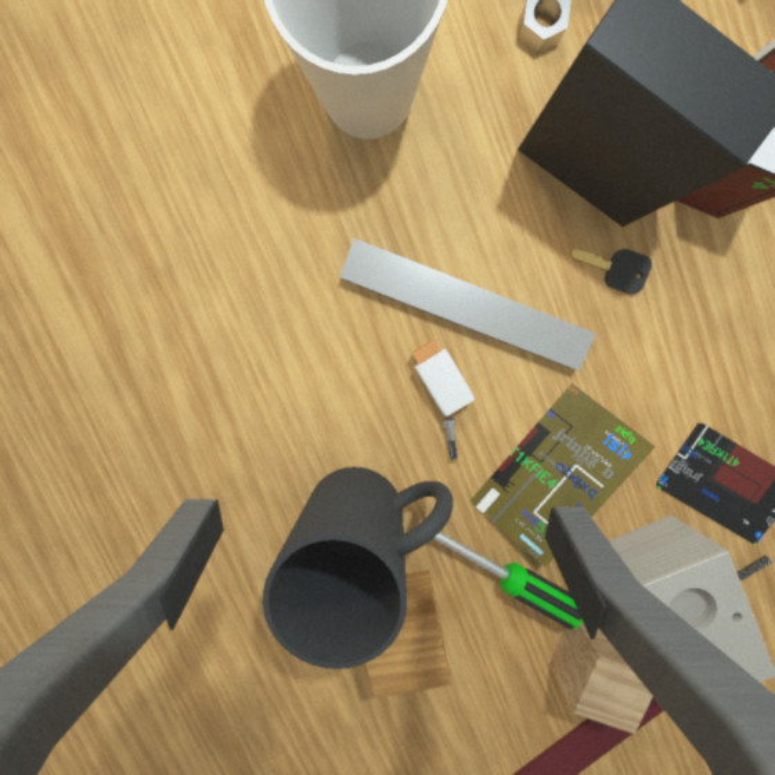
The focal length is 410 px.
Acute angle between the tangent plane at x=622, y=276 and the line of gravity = 90 degrees
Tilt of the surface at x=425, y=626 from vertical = 90 degrees
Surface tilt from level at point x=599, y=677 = 1 degree
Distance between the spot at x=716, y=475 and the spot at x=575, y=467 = 4.0in
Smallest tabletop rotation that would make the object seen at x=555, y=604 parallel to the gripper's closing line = 29 degrees
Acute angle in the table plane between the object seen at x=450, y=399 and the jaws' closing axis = 57 degrees
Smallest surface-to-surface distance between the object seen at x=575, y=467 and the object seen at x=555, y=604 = 0.3in
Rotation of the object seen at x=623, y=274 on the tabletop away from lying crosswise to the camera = 19 degrees
